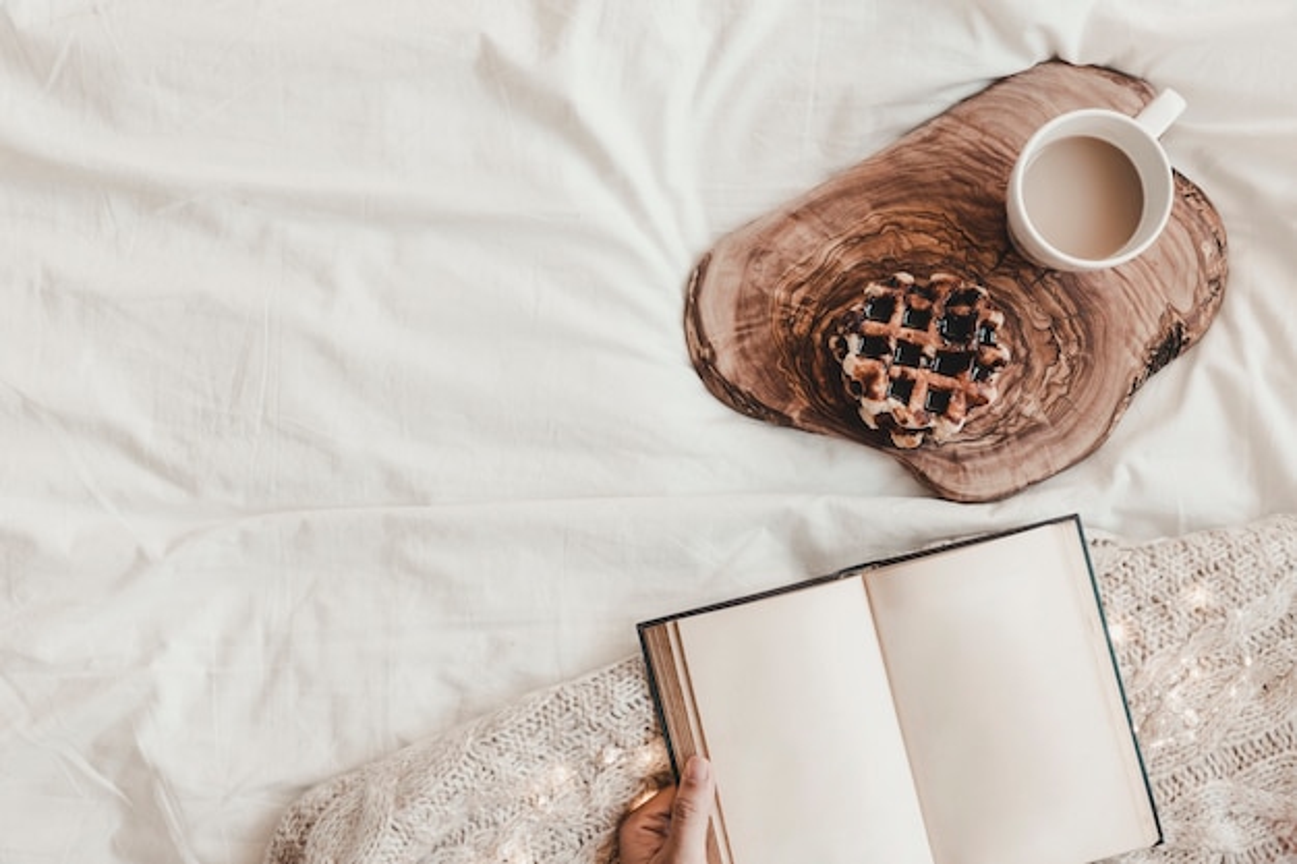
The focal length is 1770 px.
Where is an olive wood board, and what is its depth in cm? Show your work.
Location: (962, 239)
Opposite edges: (684, 318), (1227, 268)
Apparent size = sqrt((1227 - 684)^2 + (318 - 268)^2) = 545 px
Physical size: about 28.7 cm
Distance = focal length * physical size / apparent size = 1770 * 28.7 / 545 = 93.2 cm
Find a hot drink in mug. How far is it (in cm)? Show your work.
Location: (1092, 187)
Opposite edges: (1024, 255), (1184, 100)
Apparent size = sqrt((1184 - 1024)^2 + (255 - 100)^2) = 223 px
Physical size: about 11.5 cm
Distance = focal length * physical size / apparent size = 1770 * 11.5 / 223 = 91.3 cm
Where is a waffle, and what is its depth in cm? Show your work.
Location: (920, 355)
Opposite edges: (860, 417), (983, 289)
Apparent size = sqrt((983 - 860)^2 + (417 - 289)^2) = 178 px
Physical size: about 9.0 cm
Distance = focal length * physical size / apparent size = 1770 * 9.0 / 178 = 89.5 cm
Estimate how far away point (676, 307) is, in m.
0.948
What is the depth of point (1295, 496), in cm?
94.1
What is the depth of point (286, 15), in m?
0.937
